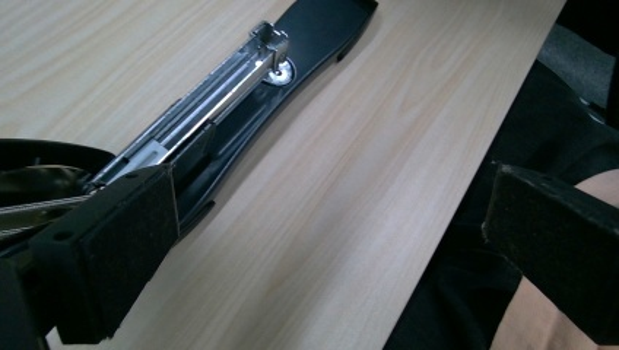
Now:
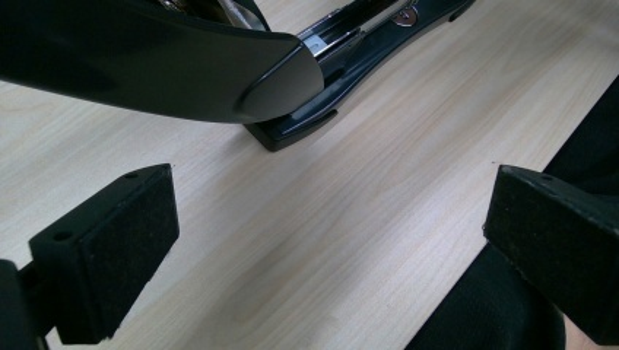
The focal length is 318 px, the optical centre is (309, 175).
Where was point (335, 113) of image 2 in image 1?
[212, 203]
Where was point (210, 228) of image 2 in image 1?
out of view
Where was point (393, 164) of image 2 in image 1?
[286, 248]
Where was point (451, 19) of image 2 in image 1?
[339, 59]
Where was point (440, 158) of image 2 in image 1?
[338, 229]
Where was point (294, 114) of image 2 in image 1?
hidden
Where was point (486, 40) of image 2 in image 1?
[380, 77]
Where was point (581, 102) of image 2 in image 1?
[484, 131]
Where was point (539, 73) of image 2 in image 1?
[438, 106]
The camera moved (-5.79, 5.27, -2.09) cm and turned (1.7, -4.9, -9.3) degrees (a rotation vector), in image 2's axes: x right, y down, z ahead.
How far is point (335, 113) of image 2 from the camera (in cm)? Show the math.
In image 1: (212, 203)
Lens distortion: small
Without the rotation = (212, 203) rotated by (-1.7, 4.9, 9.3) degrees = (237, 198)
Disparity in x = 237 - 335 = -98 px
Pixels from centre = 237 - 309 = -72 px
Depth = (focal length * move right - pixels from centre * move ahead) / disparity = (318 * (-5.79) - (-72) * (-2.09)) / (-98) = (-1841.22 - 150.48) / (-98) = -1991.7 / (-98) = 20.3 cm
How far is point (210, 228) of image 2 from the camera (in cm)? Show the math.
In image 1: out of view, so can't triangulate
Depth by eye: about 17.3 cm
